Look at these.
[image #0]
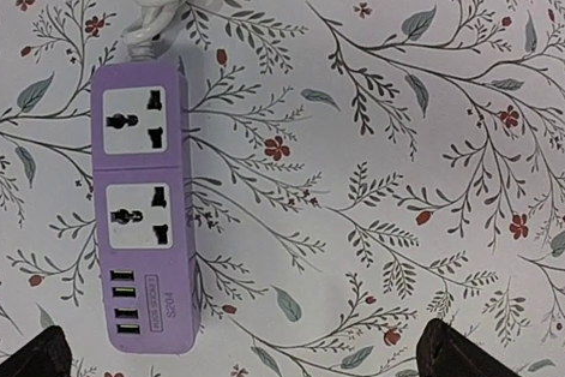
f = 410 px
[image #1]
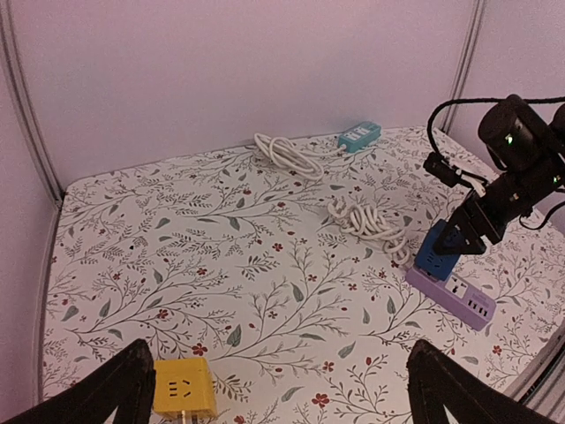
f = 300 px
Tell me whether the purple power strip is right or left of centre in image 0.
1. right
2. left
2
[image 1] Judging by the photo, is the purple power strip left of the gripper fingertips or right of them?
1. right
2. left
1
